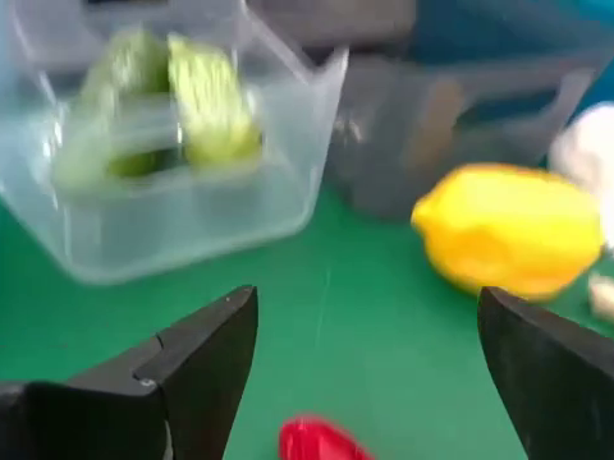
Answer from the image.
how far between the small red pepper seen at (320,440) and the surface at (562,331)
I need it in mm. 81
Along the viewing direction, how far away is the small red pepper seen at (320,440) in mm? 126
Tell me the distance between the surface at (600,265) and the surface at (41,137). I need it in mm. 244
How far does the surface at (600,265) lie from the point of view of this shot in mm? 202
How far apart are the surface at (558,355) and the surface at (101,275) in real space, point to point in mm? 176
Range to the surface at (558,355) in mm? 68
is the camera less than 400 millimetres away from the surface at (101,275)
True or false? true
